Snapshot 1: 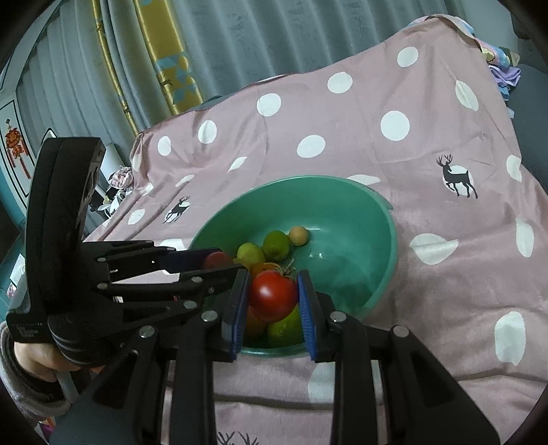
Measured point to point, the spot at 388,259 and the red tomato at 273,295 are 9.6 cm apart.
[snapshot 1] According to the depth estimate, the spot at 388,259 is 14.2 cm from the camera.
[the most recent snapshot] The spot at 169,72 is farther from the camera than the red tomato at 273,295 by 65.6 cm.
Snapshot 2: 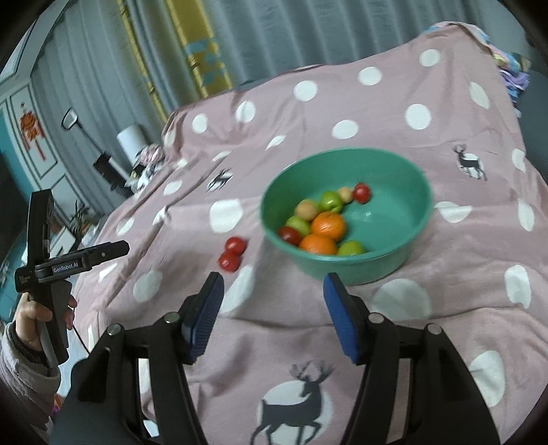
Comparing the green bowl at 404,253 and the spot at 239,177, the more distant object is the spot at 239,177.
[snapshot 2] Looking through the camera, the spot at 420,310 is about 16.5 cm away.
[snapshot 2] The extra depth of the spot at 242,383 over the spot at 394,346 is 10.4 cm.
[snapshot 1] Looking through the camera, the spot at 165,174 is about 65.6 cm away.
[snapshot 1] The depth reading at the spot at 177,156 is 62.1 cm.
